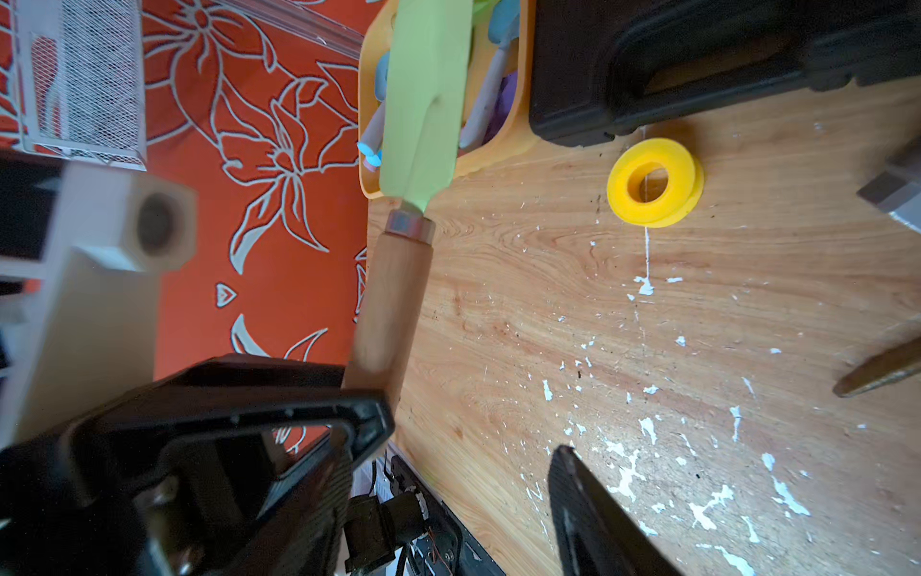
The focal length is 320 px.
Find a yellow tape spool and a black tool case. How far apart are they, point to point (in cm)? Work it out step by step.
Yellow tape spool: pixel (657, 152), depth ≈ 23.2 cm
Black tool case: pixel (634, 63), depth ≈ 22.5 cm
Difference across the image ≈ 5.9 cm
Depth difference = 23.2 - 22.5 = 0.7 cm
Total distance = sqrt(difference across the image^2 + depth difference^2) = sqrt(5.9^2 + 0.7^2) = 5.9 cm
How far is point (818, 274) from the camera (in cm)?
18.8
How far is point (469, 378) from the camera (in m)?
0.44
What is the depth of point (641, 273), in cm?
26.5
